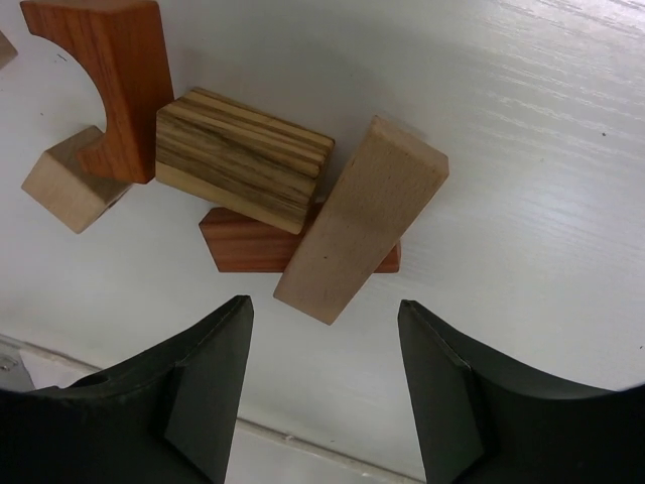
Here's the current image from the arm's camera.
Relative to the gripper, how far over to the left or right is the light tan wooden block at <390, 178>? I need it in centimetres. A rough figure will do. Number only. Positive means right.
+2
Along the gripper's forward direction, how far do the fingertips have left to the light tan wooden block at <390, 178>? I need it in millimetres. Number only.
21
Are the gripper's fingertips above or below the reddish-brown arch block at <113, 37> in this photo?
below
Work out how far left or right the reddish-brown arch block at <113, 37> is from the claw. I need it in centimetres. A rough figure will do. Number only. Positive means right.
-6
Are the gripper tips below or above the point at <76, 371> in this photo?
above
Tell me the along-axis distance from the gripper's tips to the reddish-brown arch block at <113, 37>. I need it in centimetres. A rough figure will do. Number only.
5
